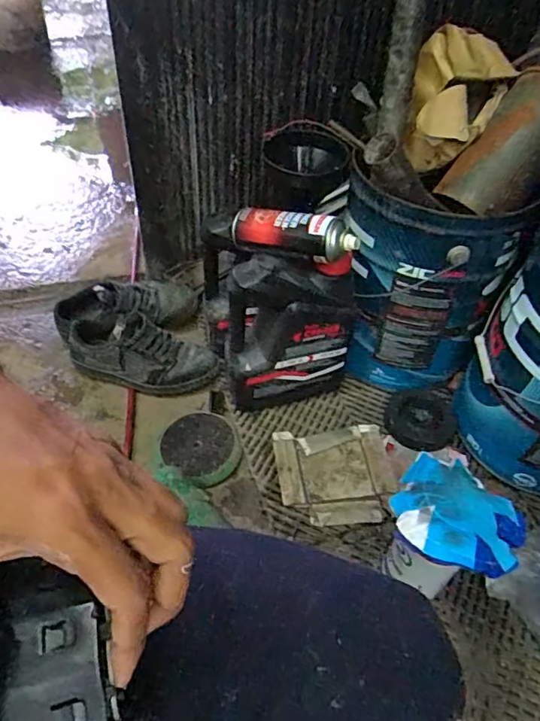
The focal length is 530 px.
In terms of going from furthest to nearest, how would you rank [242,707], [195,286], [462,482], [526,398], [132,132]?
[195,286]
[132,132]
[526,398]
[462,482]
[242,707]

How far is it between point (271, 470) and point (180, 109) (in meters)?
0.637

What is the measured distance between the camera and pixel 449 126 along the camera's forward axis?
758 mm

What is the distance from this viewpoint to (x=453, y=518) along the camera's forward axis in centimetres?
57.7

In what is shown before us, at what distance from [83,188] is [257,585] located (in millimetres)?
1333

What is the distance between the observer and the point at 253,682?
1.186ft

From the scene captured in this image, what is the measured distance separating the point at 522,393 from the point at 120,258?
0.916 metres

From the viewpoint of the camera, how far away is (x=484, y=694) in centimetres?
66.9

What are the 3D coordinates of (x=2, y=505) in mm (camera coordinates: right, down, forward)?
(-113, 61, 225)

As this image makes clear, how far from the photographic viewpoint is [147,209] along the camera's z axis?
3.558ft

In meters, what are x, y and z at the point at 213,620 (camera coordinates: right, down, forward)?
(-0.040, 0.183, 0.376)

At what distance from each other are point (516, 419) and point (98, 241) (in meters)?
1.015

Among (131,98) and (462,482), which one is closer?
(462,482)

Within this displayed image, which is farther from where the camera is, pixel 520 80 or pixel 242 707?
pixel 520 80

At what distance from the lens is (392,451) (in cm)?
88.6

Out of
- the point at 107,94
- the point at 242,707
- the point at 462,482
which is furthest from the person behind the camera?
the point at 107,94

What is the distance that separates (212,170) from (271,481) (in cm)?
58.4

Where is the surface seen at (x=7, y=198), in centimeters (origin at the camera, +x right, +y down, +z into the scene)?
(-72.0, -44.5, 146.4)

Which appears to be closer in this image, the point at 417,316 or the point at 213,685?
the point at 213,685

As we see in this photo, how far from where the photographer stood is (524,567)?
69.5 cm

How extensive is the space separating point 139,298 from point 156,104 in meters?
0.343

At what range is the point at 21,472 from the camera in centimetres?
22.8

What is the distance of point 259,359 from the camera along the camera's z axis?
86.4 centimetres
